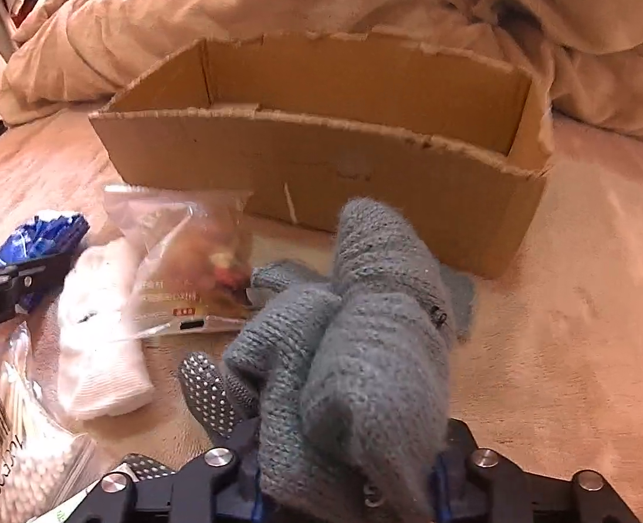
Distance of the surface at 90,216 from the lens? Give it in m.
0.223 m
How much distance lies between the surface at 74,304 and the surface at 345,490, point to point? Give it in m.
0.135 m
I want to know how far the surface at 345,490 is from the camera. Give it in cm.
7.1 cm
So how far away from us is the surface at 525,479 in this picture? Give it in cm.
6.0 cm
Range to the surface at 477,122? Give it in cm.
21.4 cm
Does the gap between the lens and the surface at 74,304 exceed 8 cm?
Yes
